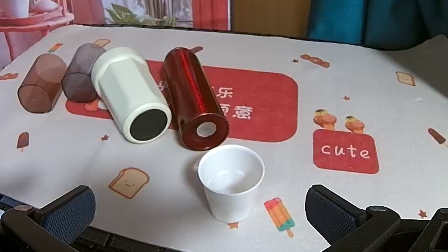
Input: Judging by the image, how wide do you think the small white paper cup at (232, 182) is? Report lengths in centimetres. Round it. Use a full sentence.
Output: A grasp on the small white paper cup at (232, 182) requires a jaw opening of about 6 centimetres.
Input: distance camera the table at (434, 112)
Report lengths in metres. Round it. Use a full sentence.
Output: In camera coordinates, the table at (434, 112) has a depth of 0.46 metres.
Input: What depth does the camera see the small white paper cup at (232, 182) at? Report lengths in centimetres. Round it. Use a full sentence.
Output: In this image, the depth of the small white paper cup at (232, 182) is roughly 35 centimetres.
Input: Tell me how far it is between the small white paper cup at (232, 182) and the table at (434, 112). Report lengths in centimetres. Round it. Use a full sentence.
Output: The distance from the small white paper cup at (232, 182) to the table at (434, 112) is 39 centimetres.
